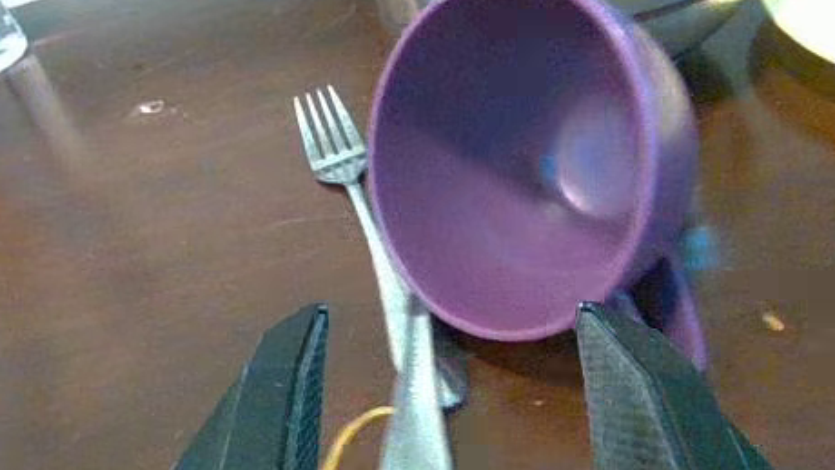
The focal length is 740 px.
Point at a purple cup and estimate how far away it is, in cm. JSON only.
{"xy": [536, 146], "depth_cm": 21.4}
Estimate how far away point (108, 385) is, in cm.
23.4
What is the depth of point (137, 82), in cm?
41.2
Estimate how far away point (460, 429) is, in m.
0.186
